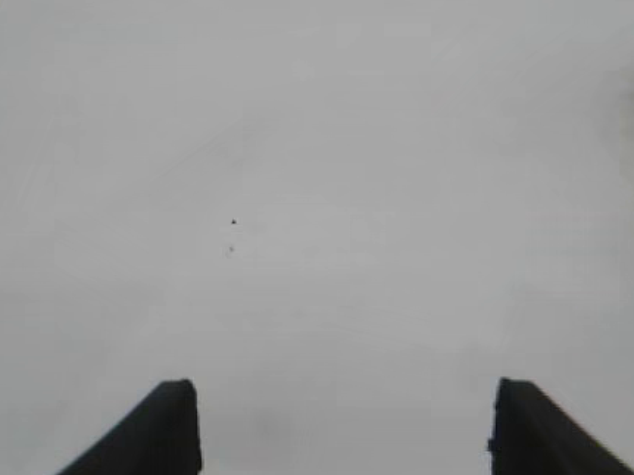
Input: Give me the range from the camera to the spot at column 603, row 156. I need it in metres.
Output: approx. 0.463 m
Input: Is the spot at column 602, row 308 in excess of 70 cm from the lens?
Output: no
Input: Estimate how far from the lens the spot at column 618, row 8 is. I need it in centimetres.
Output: approx. 55.2 cm
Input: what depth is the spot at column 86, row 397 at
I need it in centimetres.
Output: approx. 39.5 cm
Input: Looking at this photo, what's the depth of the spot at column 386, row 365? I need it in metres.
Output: approx. 0.389 m
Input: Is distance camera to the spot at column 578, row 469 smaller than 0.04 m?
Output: no
